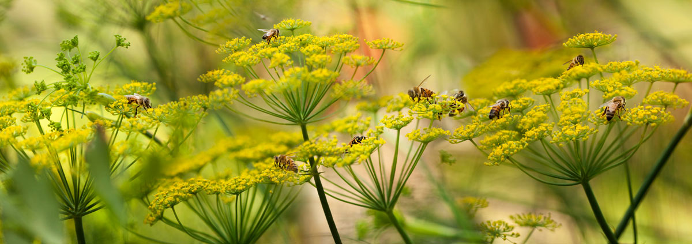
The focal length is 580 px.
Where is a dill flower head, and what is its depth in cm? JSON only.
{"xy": [589, 40], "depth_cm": 34.4}
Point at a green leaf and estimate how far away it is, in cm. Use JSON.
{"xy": [104, 175], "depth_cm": 25.7}
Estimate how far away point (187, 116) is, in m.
0.347
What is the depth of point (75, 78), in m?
0.325
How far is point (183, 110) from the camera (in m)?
0.342
